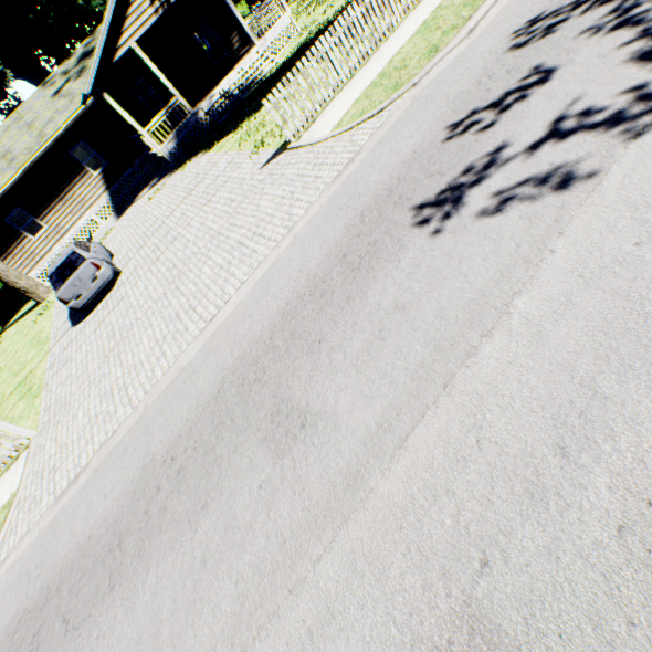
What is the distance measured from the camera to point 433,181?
17.3ft

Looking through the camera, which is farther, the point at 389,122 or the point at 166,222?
the point at 166,222

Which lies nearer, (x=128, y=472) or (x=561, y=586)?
(x=561, y=586)

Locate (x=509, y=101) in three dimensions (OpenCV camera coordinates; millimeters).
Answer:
(2766, -3385, 5251)

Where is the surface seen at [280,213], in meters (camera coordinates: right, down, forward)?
(-1.01, -2.47, 7.71)

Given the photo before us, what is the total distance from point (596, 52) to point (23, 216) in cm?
3504

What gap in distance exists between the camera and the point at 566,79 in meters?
4.80

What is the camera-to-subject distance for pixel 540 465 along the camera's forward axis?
2685mm

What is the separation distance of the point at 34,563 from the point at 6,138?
24.4 m

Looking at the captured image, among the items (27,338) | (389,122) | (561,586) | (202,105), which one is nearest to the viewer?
(561,586)

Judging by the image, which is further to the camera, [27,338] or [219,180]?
[27,338]

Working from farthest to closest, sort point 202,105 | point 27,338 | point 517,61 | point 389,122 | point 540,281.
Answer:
point 202,105 → point 27,338 → point 389,122 → point 517,61 → point 540,281

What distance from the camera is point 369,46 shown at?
994 centimetres

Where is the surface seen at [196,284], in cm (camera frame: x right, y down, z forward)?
(-302, -97, 821)

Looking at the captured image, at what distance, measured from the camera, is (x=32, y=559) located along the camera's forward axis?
19.6 feet

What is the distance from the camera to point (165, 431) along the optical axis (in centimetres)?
576

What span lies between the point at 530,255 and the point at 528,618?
10.0ft

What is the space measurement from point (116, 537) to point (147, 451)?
1.19 metres

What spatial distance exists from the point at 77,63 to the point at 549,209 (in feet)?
91.7

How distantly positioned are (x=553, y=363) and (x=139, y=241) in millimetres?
14925

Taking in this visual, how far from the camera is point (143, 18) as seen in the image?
15346 mm

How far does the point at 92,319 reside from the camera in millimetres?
11826

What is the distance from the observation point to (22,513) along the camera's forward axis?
705 cm
